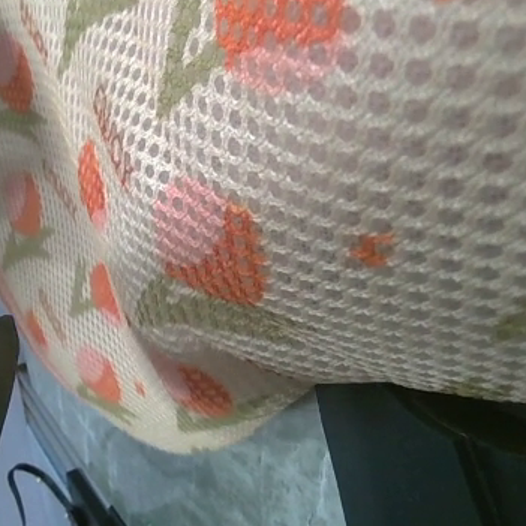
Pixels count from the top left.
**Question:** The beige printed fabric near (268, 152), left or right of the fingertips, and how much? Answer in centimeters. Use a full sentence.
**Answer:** The arm's lateral step to align the jaws with the beige printed fabric near (268, 152) is 1.6 cm right.

